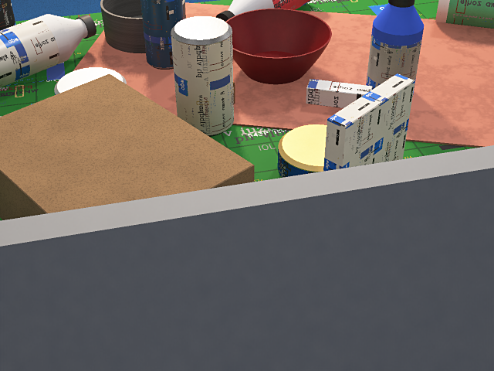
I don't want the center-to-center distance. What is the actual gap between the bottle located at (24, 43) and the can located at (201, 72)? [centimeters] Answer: 19.5 cm
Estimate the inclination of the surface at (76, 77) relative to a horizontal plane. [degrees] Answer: 0 deg
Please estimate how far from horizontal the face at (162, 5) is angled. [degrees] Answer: 90 deg
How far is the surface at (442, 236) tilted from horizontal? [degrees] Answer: 90 deg
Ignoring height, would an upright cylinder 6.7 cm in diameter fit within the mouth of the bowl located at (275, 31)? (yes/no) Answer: yes
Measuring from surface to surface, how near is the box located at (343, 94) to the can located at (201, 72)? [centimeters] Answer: 9.5 cm
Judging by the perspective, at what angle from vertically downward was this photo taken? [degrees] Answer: 52 deg
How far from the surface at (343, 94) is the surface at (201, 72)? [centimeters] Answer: 18.8 cm
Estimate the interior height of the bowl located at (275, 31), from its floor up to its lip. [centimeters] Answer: 4.9 cm
